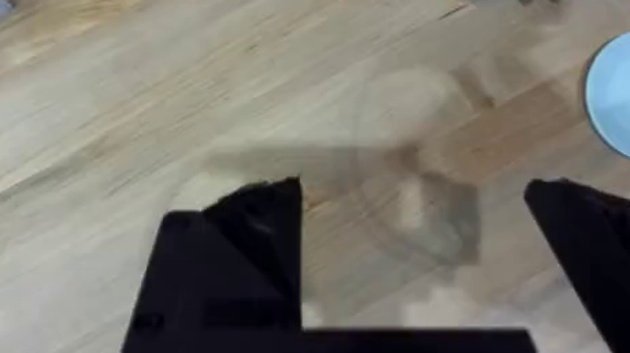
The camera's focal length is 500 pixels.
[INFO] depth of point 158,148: 41 cm.
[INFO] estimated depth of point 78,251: 41 cm.
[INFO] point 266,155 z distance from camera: 42 cm.
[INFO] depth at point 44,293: 40 cm.
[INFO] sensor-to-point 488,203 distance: 42 cm.
